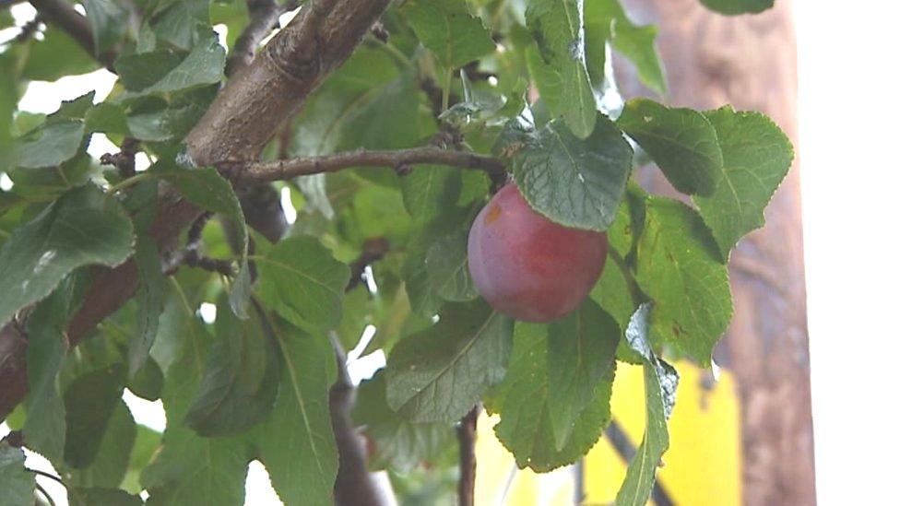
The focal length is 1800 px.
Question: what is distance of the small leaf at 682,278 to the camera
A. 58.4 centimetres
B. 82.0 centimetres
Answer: A

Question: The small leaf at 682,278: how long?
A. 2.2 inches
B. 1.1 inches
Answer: A

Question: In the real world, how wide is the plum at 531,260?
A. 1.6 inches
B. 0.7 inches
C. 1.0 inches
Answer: A

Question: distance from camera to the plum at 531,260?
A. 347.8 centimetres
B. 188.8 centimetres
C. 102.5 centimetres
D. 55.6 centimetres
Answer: D

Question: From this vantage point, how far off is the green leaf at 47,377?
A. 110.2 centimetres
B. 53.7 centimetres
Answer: B

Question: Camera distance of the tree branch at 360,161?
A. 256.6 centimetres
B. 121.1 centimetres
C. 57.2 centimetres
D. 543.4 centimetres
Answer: C

